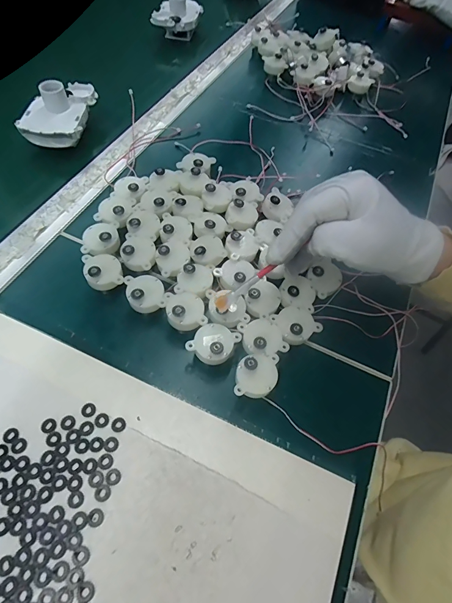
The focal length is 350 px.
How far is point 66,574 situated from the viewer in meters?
0.218

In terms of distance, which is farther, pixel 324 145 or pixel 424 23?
pixel 424 23

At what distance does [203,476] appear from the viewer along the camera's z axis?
0.827ft

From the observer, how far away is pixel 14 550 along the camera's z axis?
0.221 m

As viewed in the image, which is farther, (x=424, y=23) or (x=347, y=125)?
(x=424, y=23)

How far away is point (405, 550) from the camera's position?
0.227 m

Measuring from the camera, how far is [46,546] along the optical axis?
224 mm

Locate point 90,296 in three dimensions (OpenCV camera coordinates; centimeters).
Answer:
(-12.7, -0.5, 32.5)

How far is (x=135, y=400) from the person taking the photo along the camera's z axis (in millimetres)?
277

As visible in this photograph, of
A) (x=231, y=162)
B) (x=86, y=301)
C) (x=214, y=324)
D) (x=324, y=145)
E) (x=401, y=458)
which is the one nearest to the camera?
(x=214, y=324)

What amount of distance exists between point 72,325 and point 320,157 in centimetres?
36.7

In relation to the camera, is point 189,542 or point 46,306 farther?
point 46,306

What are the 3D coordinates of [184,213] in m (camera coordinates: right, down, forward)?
(-0.042, -0.088, 0.350)

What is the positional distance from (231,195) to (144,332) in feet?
0.561

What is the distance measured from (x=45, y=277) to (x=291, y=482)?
28.0 centimetres

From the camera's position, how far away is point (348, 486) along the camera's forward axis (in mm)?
258

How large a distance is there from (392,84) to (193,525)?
659 millimetres

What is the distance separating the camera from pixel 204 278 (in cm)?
31.4

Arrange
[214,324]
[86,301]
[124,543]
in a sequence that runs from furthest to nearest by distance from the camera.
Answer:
[86,301], [214,324], [124,543]

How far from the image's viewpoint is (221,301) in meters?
0.287

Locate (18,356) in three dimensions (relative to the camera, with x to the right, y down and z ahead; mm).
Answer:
(-171, 45, 286)

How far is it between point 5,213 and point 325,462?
95.1cm

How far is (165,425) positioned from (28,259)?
8.39 inches
